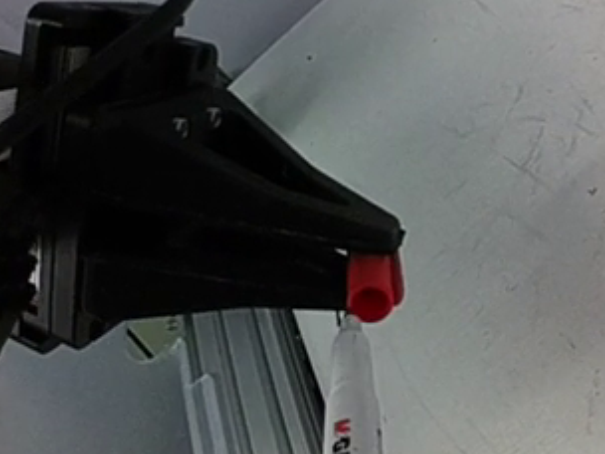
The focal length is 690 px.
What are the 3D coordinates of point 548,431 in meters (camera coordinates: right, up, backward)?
(0.119, -0.102, -0.313)

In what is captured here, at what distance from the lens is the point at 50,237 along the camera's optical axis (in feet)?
0.58

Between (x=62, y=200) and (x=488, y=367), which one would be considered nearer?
(x=62, y=200)

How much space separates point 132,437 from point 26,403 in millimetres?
224

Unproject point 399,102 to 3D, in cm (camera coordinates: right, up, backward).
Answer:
(7.5, 9.7, -52.5)

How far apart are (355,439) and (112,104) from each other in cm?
10.8

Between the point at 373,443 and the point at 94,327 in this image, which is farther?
the point at 94,327

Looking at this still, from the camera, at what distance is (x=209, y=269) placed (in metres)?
0.18

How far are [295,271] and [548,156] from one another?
0.889 ft

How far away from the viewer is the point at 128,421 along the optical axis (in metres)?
0.55

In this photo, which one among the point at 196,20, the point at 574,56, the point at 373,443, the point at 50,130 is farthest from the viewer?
the point at 196,20

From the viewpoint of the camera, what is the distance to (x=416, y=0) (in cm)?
58.3

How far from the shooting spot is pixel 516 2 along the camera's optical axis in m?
0.49

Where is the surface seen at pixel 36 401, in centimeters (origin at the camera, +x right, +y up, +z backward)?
(-28.0, -18.6, -67.6)

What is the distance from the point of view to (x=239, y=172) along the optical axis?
174 mm

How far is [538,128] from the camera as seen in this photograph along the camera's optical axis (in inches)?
16.33

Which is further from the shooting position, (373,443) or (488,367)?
(488,367)

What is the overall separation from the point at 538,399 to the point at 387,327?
0.388ft

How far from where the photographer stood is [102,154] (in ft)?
0.55

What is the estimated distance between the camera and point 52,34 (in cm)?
16.5

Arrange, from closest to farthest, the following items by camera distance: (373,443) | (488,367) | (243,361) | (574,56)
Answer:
(373,443) → (488,367) → (574,56) → (243,361)
